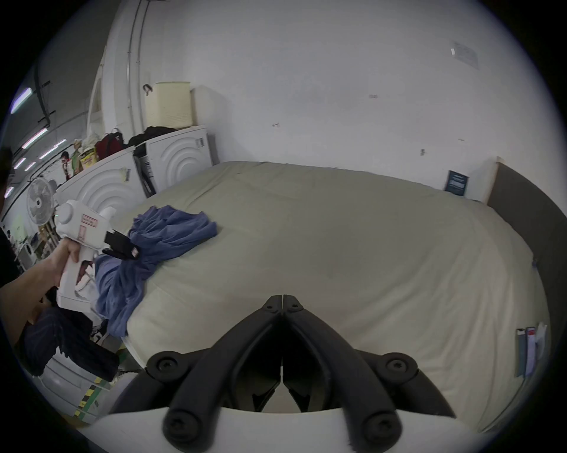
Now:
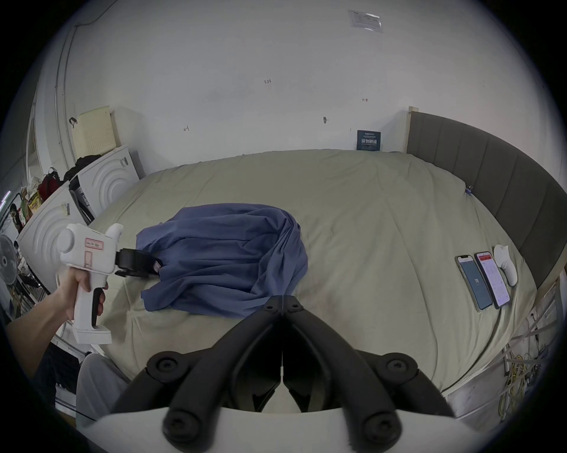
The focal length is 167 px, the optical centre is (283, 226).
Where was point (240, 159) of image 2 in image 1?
[335, 173]
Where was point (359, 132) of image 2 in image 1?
[450, 172]
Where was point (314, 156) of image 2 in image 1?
[414, 192]
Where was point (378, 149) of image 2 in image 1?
[462, 194]
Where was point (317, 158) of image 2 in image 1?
[417, 195]
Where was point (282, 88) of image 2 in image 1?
[386, 107]
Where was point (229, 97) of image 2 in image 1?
[328, 103]
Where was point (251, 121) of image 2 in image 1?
[349, 135]
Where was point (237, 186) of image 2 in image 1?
[346, 209]
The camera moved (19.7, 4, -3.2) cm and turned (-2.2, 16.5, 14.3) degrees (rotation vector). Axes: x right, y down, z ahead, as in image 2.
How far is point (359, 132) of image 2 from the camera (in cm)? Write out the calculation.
In image 1: (450, 172)
Lens distortion: too large to triangulate
Estimated depth ≈ 93.1 cm
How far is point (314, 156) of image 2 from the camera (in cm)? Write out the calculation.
In image 1: (414, 192)
Lens distortion: too large to triangulate
Estimated depth ≈ 78.6 cm
